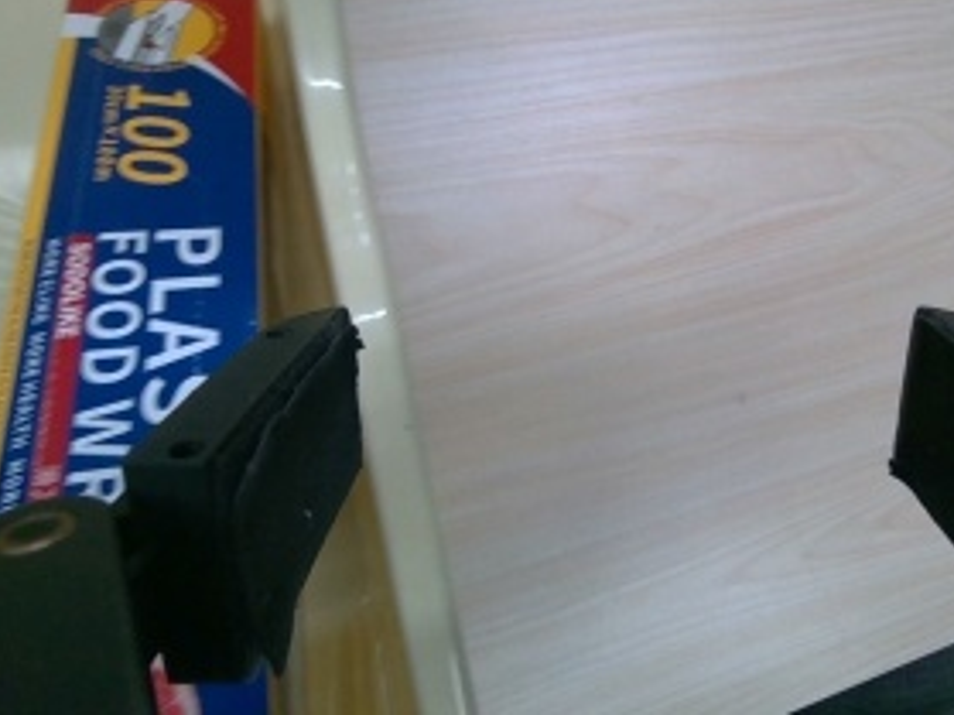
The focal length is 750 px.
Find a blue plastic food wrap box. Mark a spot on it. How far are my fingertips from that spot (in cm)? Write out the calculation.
Where the fingertips would meet: pixel (617, 354), depth ≈ 11.4 cm
Blue plastic food wrap box: pixel (155, 254), depth ≈ 16.6 cm
Ahead = object depth − fingertip depth = 16.6 − 11.4 = 5.2 cm
Right of the fingertips ≈ -9.9 cm
Down from the fingertips ≈ -1.9 cm
Total distance = √(ahead² + right² + down²) = √(5.2² + (-9.9)² + (-1.9)²) = 11.3 cm
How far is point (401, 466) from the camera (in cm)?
14.0
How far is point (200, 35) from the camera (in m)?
0.20
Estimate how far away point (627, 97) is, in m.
0.32
